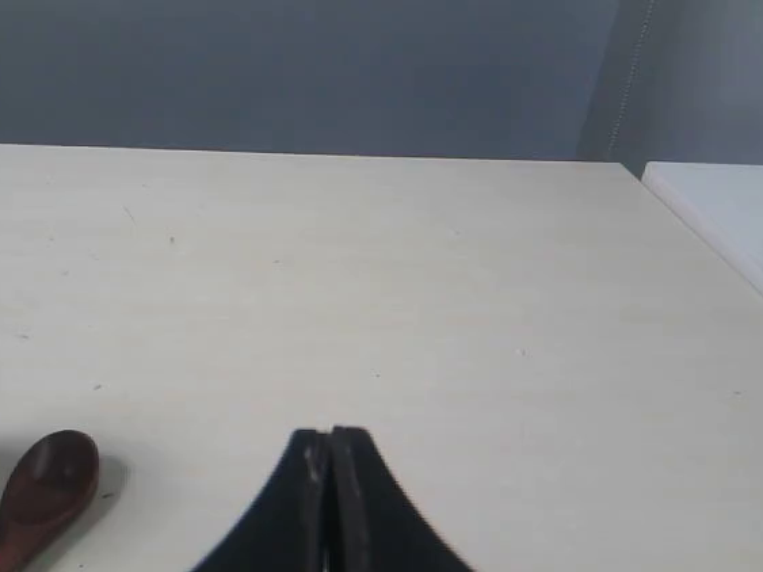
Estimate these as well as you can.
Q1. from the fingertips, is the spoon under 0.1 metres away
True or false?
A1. false

